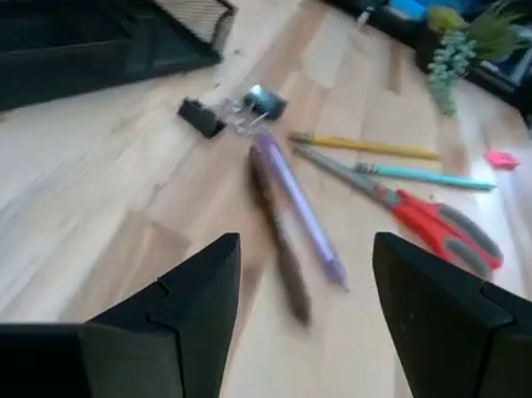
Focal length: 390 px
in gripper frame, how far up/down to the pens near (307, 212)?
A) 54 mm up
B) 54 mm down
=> B) 54 mm down
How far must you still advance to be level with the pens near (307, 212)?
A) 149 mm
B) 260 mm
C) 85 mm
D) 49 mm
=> A) 149 mm
